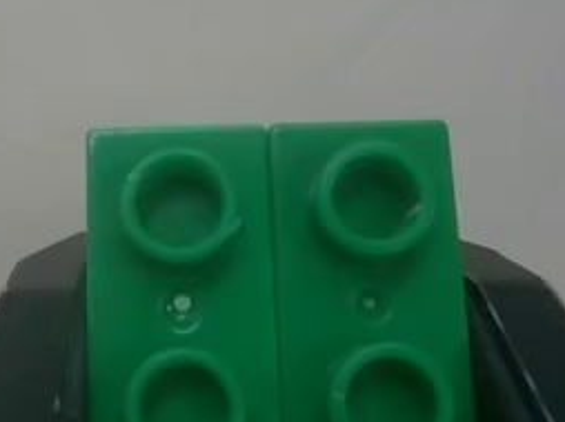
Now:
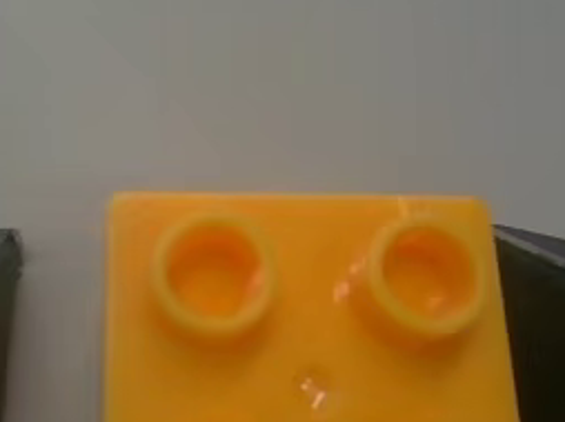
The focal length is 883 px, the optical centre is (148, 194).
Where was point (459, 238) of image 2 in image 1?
moved
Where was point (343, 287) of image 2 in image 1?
moved
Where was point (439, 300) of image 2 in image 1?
moved
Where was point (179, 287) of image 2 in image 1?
moved
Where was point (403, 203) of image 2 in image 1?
moved
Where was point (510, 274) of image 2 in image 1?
on the gripper
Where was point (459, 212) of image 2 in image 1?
moved
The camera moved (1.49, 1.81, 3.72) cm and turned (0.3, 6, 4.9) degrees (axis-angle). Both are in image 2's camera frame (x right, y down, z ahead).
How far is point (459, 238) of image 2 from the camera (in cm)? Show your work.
Match in image 1: it moved, so can't triangulate
Estimated depth ≈ 7.7 cm
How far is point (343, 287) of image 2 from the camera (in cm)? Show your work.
Match in image 1: it moved, so can't triangulate
Estimated depth ≈ 7.7 cm
